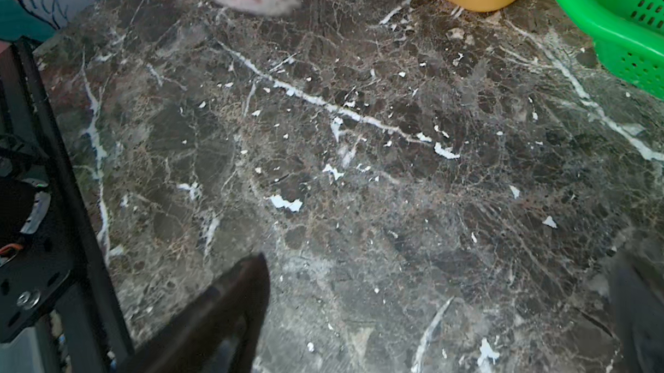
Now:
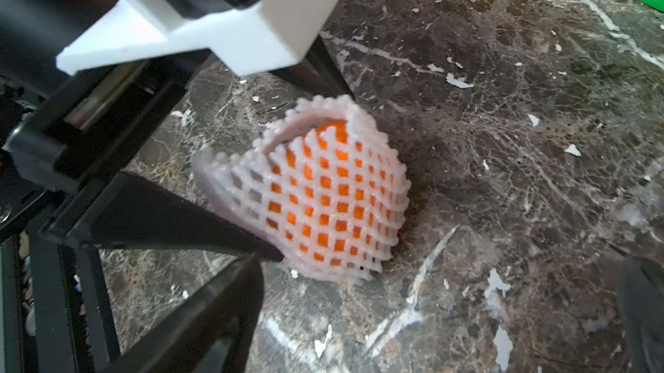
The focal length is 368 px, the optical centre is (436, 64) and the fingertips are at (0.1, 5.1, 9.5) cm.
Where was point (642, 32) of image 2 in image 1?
[610, 101]
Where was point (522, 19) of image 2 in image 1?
[501, 85]
